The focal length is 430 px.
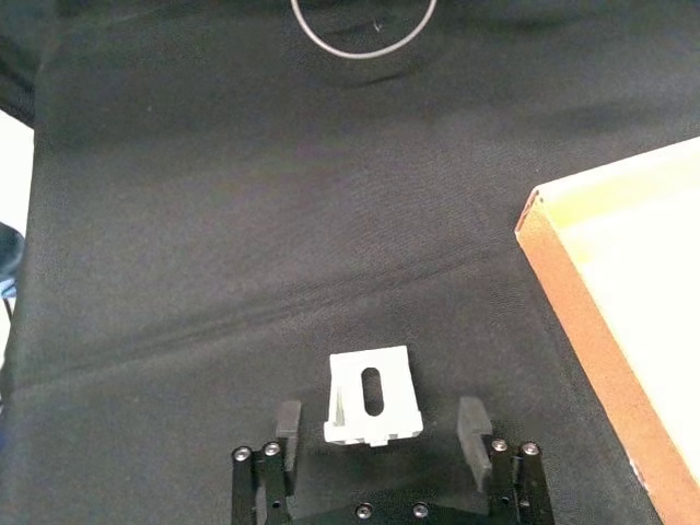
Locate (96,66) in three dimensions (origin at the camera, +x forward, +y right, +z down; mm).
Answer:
(303, -179, -140)

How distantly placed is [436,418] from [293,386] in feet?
0.217

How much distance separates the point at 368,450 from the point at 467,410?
56 millimetres

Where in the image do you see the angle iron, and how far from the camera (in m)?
(373,396), 0.195 m

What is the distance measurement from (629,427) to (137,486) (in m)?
0.208

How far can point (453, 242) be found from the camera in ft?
0.732

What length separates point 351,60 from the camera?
28.3 centimetres

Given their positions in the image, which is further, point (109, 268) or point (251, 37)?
point (251, 37)

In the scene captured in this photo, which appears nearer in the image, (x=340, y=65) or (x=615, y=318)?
(x=615, y=318)

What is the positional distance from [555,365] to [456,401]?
48 mm

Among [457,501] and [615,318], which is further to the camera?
[615,318]

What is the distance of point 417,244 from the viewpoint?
224 millimetres

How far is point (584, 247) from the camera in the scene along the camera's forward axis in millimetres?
214

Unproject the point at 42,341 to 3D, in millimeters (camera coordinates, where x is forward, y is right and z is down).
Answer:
(222, -160, 41)

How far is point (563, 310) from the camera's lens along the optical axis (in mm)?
194

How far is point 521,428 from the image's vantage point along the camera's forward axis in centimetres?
18.4

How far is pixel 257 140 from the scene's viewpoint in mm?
263

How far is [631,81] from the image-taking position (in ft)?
0.842
